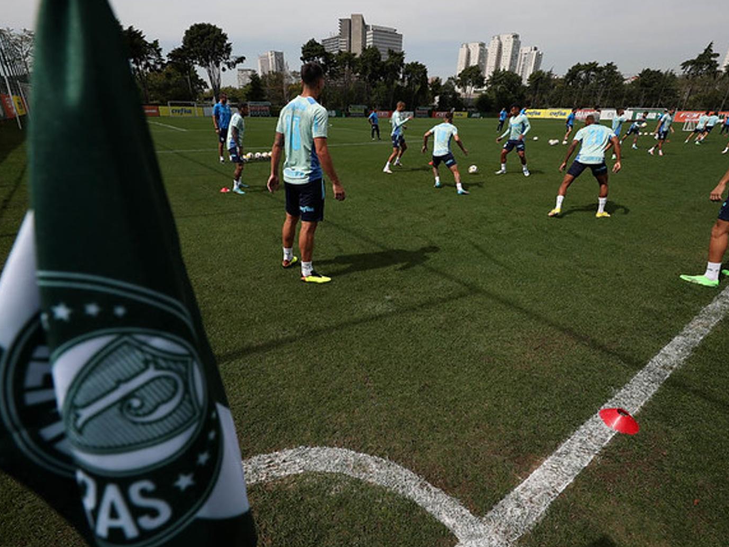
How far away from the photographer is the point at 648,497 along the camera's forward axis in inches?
90.5

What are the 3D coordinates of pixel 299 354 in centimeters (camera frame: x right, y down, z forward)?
(-54, 69, 360)

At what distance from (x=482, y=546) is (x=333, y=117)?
5129 cm

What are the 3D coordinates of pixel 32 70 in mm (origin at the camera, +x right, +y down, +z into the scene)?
(-463, -284, 622)

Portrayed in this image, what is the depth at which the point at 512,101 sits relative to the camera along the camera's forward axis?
75080mm

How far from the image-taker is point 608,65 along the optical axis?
75101mm

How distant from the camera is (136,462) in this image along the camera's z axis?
0.80 meters

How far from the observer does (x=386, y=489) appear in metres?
2.39

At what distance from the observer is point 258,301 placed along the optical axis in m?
4.54

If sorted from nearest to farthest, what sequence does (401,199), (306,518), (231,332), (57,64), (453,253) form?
(57,64) < (306,518) < (231,332) < (453,253) < (401,199)

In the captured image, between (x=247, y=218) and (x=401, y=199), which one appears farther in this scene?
(x=401, y=199)

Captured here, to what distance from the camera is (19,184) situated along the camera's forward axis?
32.8 feet

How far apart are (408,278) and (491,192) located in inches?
246

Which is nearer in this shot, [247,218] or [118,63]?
[118,63]

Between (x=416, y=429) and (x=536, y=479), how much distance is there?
80cm

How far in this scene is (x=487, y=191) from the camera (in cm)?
1050

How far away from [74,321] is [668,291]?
19.1 ft

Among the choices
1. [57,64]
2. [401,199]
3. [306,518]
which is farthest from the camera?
[401,199]

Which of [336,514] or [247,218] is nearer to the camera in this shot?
[336,514]

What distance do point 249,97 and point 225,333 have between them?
228 ft

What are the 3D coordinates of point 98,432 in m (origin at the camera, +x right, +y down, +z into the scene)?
(-0.48, 0.29, 0.79)

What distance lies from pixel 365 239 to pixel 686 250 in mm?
5084

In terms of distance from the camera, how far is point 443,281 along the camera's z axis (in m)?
5.05
